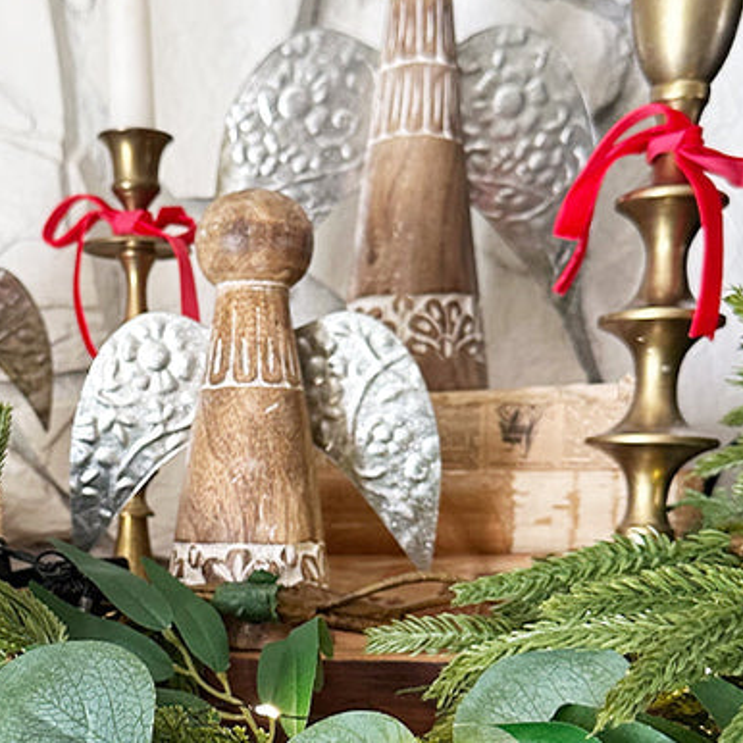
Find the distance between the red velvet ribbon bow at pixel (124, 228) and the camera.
~78.5 centimetres.
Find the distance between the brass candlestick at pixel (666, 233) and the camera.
~64.5 centimetres.
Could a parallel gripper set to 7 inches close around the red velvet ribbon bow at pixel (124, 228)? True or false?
True.
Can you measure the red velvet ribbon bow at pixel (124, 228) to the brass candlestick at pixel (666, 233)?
~26.9 centimetres.
